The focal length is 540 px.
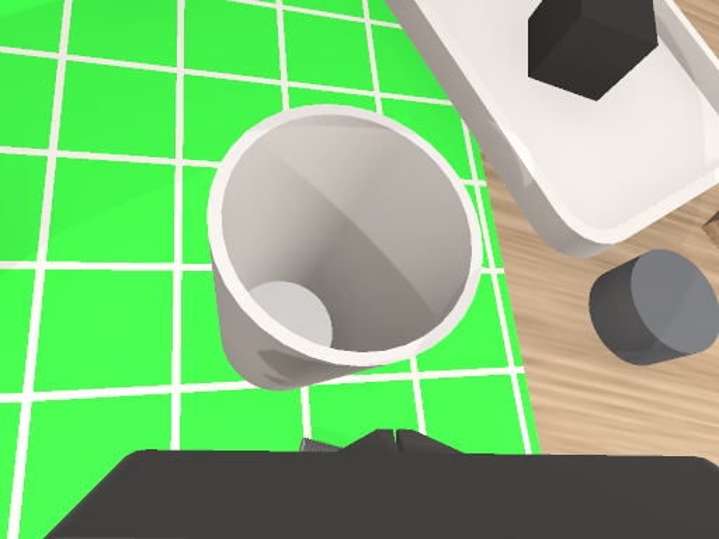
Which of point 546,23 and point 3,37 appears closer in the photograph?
point 3,37

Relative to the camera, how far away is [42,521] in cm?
17.1

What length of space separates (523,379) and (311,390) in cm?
9.6

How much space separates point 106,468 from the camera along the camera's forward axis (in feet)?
0.596

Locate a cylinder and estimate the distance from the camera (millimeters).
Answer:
(655, 309), 242 millimeters

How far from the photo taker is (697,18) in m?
0.389

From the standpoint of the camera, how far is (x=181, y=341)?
20.3 cm

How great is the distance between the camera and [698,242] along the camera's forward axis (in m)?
0.308

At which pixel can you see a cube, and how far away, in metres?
(589,42), 0.282 metres

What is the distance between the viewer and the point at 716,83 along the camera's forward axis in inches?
13.55

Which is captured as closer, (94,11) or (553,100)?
(94,11)

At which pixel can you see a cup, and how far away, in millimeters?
[337,246], 189 millimeters

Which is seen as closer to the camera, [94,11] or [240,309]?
[240,309]

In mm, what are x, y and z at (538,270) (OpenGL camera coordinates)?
(88, 0, -266)

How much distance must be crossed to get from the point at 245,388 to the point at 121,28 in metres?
0.169

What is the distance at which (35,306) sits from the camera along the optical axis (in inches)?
7.58

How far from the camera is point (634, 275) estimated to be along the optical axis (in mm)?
246

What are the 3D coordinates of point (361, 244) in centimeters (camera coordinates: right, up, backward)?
(0.1, 0.8, -18.1)

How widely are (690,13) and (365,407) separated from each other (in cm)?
37.6

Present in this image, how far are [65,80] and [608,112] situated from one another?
28.5 centimetres

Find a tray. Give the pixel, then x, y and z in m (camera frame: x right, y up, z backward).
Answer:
(572, 131), at (0.119, 0.077, -0.304)
